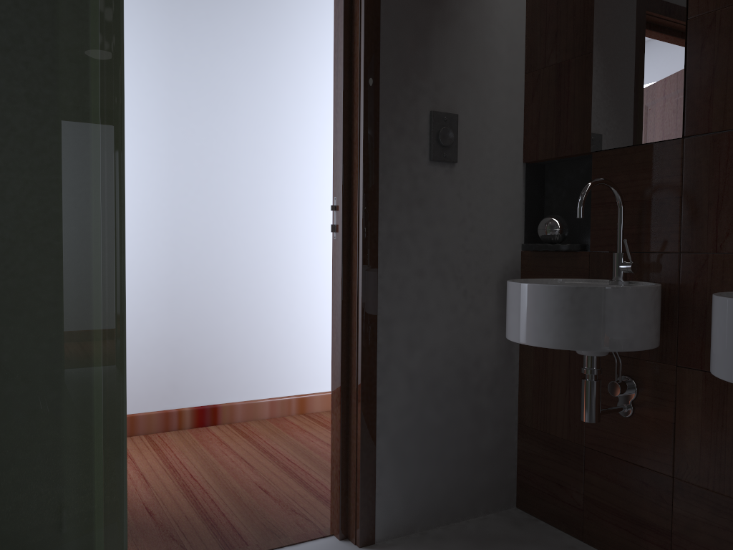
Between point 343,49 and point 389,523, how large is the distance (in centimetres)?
154

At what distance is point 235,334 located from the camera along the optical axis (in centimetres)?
344

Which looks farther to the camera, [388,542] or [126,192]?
[126,192]

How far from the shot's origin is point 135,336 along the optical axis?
10.4 feet

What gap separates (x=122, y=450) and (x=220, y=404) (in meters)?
2.52

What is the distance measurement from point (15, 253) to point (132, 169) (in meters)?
2.42

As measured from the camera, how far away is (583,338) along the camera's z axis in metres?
1.62

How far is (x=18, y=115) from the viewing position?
86 centimetres

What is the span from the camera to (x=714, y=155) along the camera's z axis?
1.68 metres

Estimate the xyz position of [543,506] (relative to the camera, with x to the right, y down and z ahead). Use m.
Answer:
(0.62, 0.82, 2.23)

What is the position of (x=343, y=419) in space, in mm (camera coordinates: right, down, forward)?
(-76, 470, 2067)

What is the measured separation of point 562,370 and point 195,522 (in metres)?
1.36

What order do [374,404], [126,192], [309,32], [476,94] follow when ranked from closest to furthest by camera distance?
[374,404], [476,94], [126,192], [309,32]

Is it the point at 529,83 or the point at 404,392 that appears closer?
the point at 404,392

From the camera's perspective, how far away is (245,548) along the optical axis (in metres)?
2.01

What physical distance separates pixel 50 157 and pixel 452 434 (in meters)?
1.67

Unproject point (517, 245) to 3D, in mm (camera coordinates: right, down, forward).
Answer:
(547, -105, 2305)

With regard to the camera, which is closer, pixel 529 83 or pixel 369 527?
pixel 369 527

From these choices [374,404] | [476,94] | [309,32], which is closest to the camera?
[374,404]

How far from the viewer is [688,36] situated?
5.70 ft

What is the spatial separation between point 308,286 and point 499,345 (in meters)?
1.59

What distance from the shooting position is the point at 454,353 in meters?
2.19

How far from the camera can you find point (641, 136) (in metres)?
1.86
